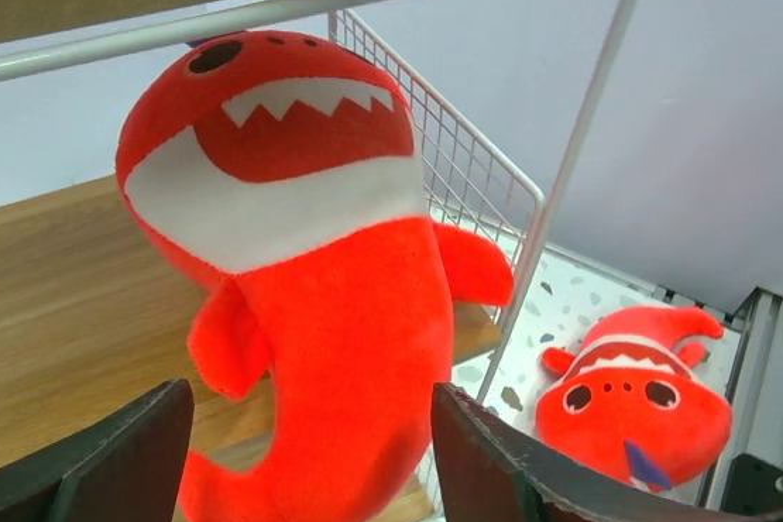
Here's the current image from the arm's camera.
> Does the red fish-like toy near (270,161) sit on the left-hand side of the gripper in this picture? (Y/N)
Y.
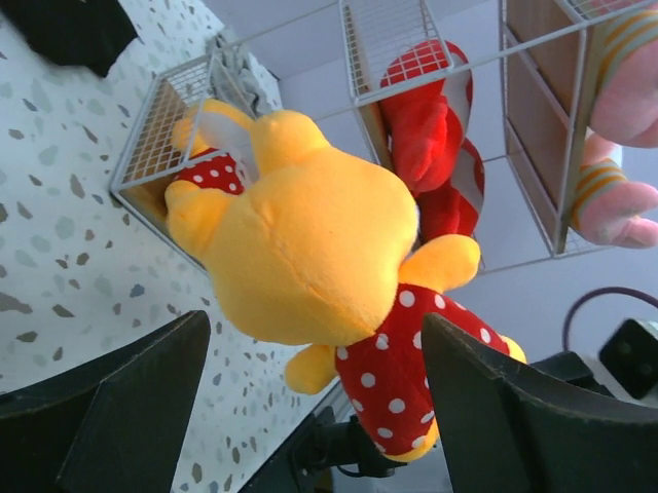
> Does the black garment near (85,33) sit on the left-hand side of the gripper in this picture? (Y/N)
Y.
